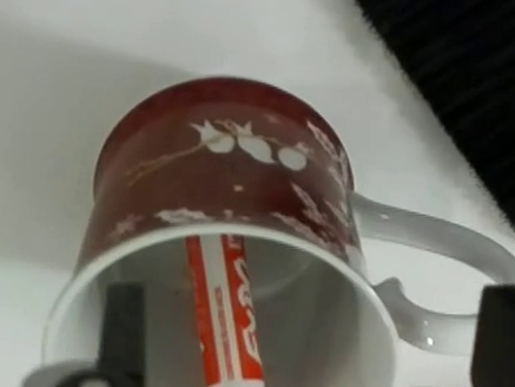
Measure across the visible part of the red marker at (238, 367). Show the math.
True span ≈ 1.6 cm
Edges: (205, 373), (260, 364)
Span in pixels = √((260 - 205)² + (373 - 364)²) = 56 px
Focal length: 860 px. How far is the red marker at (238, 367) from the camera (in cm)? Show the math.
Depth = focal length × true span / span in pixels = 860 × 1.6 / 56 = 24.6 cm
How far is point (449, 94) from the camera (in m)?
0.260
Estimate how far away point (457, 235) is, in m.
0.259
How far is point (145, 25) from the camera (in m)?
0.274
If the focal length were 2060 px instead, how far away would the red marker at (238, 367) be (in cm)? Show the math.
Depth = focal length × true span / span in pixels = 2060 × 1.6 / 56 = 58.9 cm
